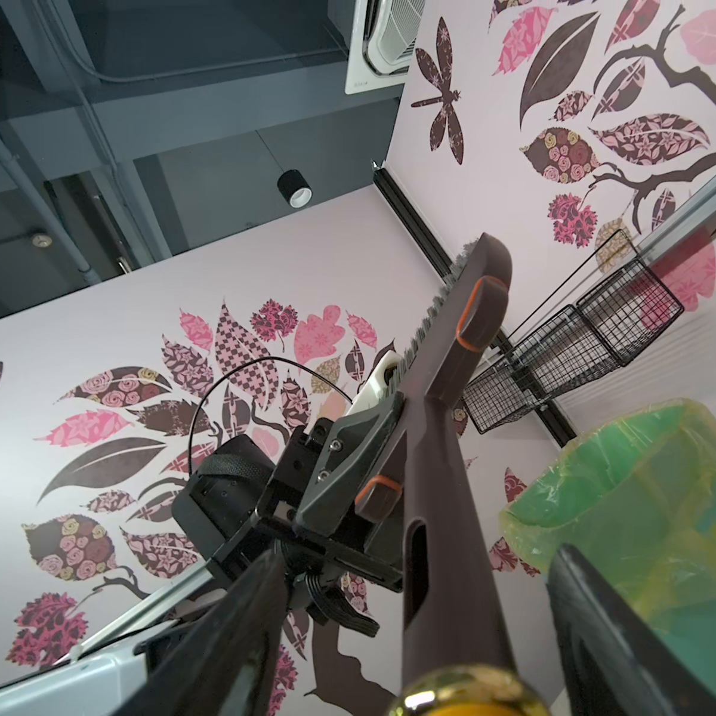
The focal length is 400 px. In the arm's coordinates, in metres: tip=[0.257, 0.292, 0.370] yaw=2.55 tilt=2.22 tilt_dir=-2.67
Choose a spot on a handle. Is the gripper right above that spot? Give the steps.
Handle: pixel (441, 496)
Spot straight below the gripper: (411, 570)
Error right in the image ≈ 0.015 m
Error up in the image ≈ 0.010 m
Image right, in the arm's axes = (cos(yaw), sin(yaw)) = (cos(2.55), sin(2.55)) = (-0.830, 0.558)
Image up, in the arm's axes = (-sin(yaw), cos(yaw)) = (-0.558, -0.830)
Move = error right * image right + error up * image up = 0.015 * (-0.830, 0.558) + 0.010 * (-0.558, -0.830) = (-0.018, 0.000) m
Goal = tip + move = (0.257, 0.292) + (-0.018, 0.000) = (0.239, 0.292) m
Distance to move = sqrt((-0.018)^2 + 0.000^2) = 0.018 m
Lined up (within 0.02 m)? 0.018 < 0.02, so yes
